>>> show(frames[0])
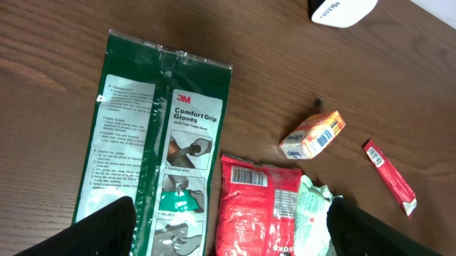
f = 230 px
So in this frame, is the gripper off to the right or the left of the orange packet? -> Left.
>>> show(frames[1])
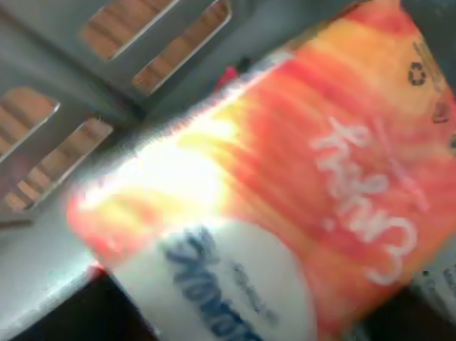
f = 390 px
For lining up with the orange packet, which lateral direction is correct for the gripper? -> Right.
